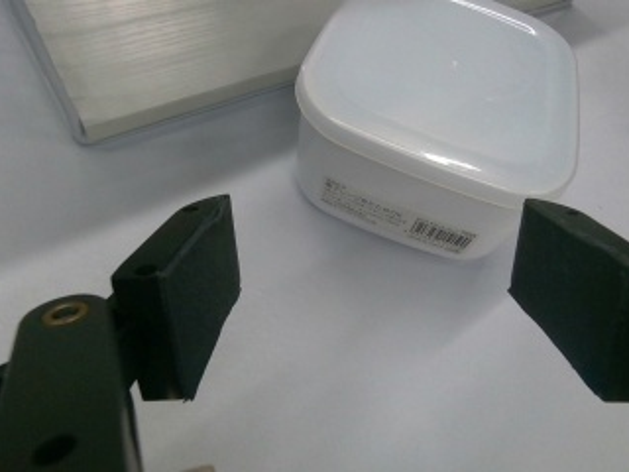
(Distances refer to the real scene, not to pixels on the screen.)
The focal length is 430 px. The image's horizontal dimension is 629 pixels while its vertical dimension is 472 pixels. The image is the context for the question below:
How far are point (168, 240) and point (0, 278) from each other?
125 millimetres

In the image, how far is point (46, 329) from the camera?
0.233 feet

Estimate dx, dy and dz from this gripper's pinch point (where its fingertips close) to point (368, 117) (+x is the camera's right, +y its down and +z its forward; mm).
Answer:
(7, -39, 48)

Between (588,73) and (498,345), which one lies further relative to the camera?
(588,73)

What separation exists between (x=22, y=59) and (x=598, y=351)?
0.921 feet

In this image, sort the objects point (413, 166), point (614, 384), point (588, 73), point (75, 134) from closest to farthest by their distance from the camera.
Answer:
point (614, 384)
point (413, 166)
point (75, 134)
point (588, 73)

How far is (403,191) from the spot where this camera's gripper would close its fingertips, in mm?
62

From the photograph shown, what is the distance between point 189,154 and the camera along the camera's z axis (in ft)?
0.704

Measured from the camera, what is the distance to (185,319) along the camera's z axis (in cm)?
8.2

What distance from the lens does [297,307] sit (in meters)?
0.180

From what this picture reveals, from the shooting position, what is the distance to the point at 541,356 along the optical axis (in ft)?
0.597

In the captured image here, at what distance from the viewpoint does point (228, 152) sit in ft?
0.719

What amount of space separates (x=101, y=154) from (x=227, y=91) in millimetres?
68

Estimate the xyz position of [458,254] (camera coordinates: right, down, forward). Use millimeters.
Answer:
(65, 8, 186)

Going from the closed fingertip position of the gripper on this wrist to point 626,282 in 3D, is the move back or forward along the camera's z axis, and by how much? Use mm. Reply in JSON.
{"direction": "back", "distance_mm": 37}

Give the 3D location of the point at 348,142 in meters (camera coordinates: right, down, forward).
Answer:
(0.013, -0.034, 0.154)

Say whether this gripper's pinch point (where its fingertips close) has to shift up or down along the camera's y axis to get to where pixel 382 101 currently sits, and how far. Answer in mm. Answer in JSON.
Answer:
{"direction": "up", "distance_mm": 46}

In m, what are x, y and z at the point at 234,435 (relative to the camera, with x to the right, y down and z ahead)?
(-0.028, 0.070, 0.152)

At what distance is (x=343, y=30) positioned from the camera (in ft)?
0.585

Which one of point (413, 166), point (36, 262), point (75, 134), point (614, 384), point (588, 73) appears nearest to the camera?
point (614, 384)

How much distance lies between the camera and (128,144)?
21.3 cm

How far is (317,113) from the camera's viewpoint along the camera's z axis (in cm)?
15.4

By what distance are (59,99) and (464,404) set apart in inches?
8.80

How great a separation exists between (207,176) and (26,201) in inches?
2.94

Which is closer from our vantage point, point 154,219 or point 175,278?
point 175,278

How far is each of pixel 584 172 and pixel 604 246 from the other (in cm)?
20.9

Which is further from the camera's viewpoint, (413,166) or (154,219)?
(154,219)
